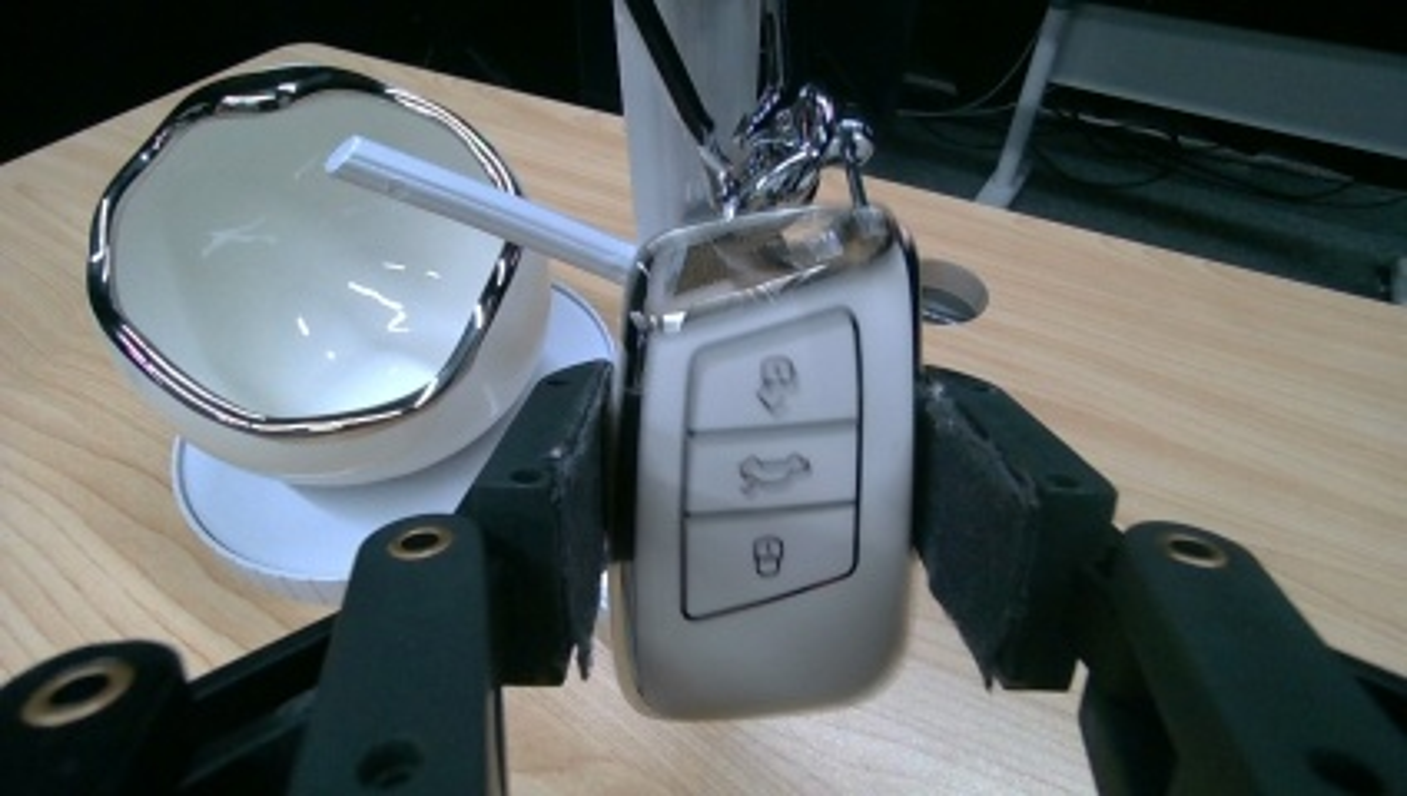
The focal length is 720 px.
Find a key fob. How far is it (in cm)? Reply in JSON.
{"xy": [764, 436], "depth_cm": 9.0}
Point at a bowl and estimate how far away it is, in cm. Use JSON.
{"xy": [323, 323], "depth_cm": 26.9}
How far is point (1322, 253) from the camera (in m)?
1.462
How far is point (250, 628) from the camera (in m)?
0.232
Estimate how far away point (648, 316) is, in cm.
9.1
